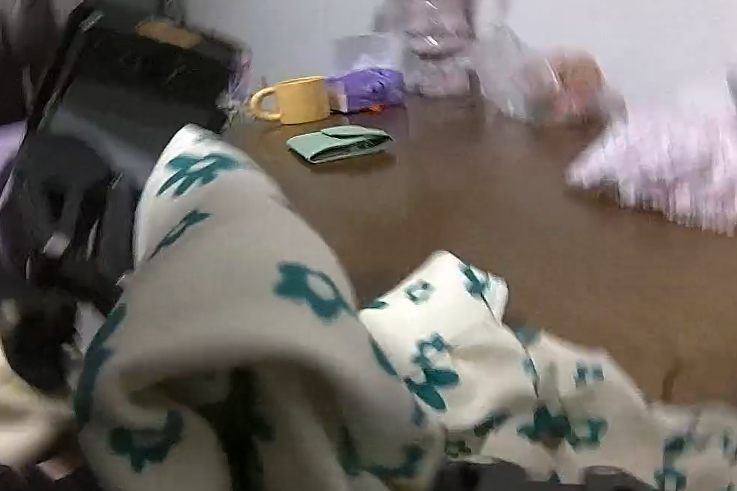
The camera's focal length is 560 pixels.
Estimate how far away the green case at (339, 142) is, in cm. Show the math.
Real span ≈ 12.7 cm
Edges: (292, 151), (387, 133)
Span in pixels = sqrt((387 - 292)^2 + (151 - 133)^2) = 97 px
Depth = focal length * real span / span in pixels = 560 * 12.7 / 97 = 73.3 cm
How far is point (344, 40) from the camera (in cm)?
100.1
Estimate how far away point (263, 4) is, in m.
1.901
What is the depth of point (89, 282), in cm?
19.1
